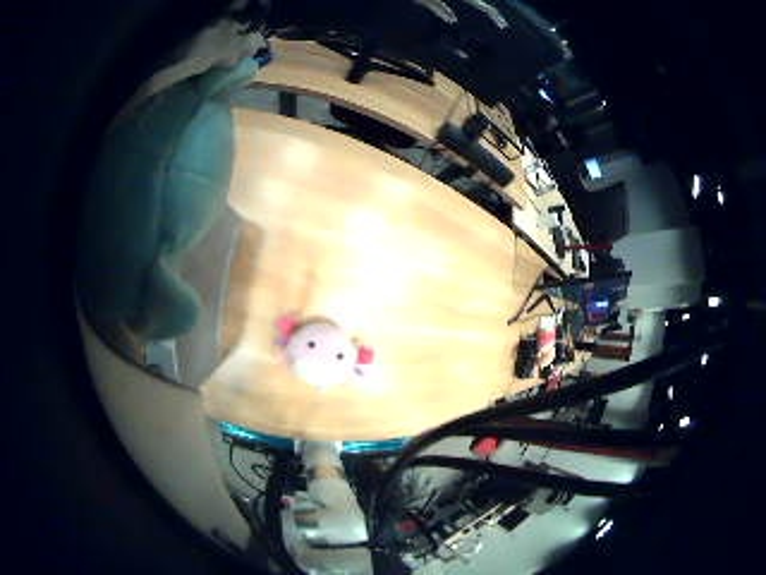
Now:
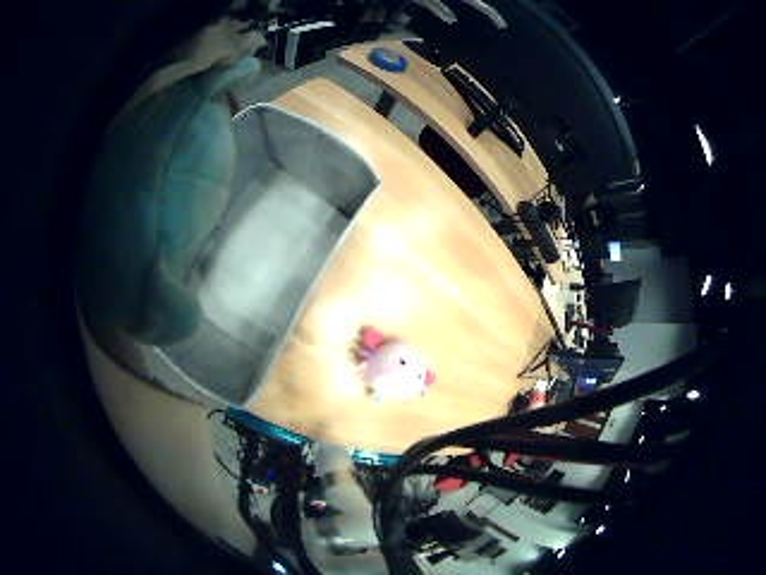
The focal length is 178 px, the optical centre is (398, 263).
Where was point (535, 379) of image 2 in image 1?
[536, 318]
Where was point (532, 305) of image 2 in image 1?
[505, 242]
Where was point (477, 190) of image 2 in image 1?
[407, 139]
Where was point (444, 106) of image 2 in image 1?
[317, 69]
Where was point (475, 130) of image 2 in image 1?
[356, 76]
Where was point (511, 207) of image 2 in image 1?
[429, 138]
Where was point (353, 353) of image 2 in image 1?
[281, 346]
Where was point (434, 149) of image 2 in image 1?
[347, 115]
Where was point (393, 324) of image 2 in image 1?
[312, 306]
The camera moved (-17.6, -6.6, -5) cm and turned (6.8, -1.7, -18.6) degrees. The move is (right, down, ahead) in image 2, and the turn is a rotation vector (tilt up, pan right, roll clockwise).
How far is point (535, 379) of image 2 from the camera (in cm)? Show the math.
Match in image 1: (536, 318)
Lens distortion: too large to triangulate
Depth ≈ 77.3 cm
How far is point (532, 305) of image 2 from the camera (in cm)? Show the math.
Match in image 1: (505, 242)
Lens distortion: too large to triangulate
Depth ≈ 65.1 cm
